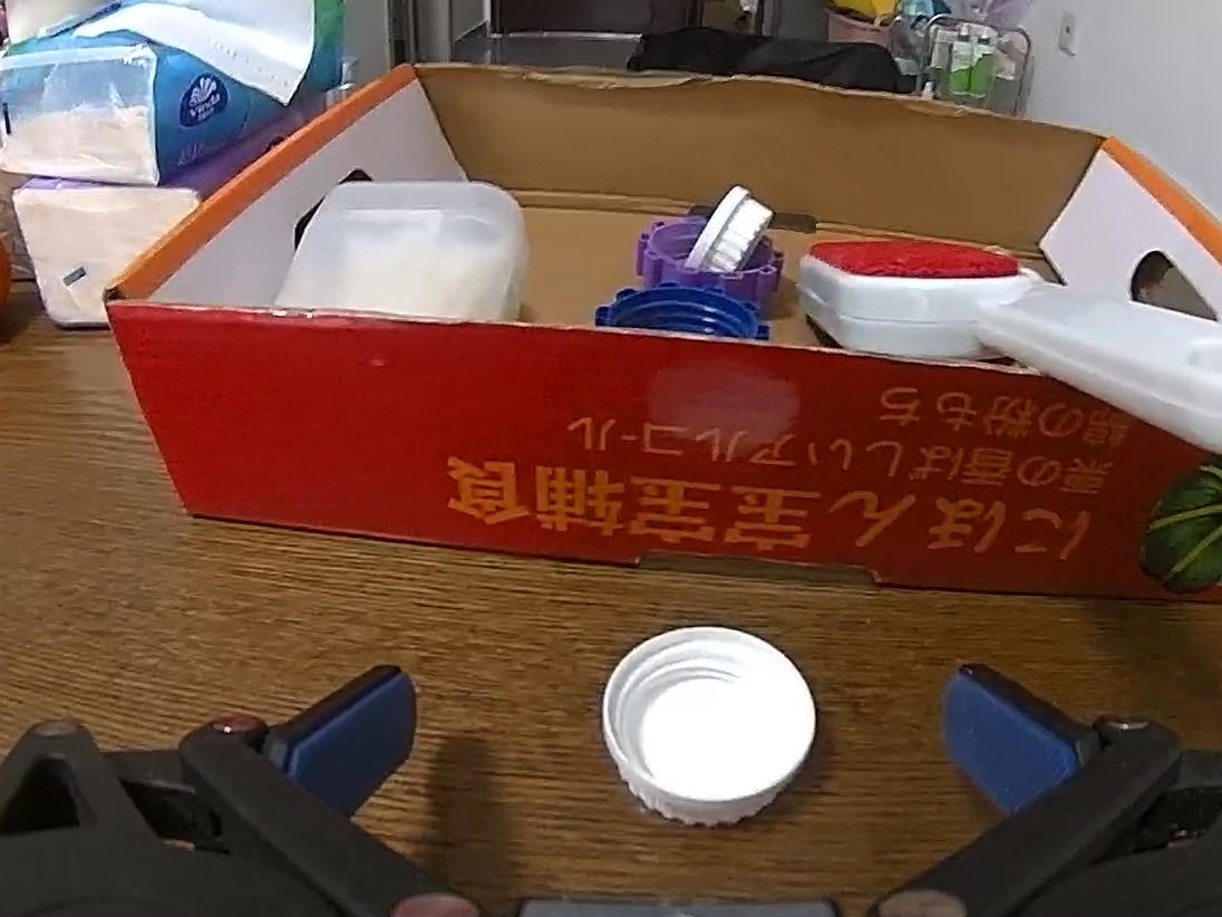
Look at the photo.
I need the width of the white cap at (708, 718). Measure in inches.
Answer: 1.6 in
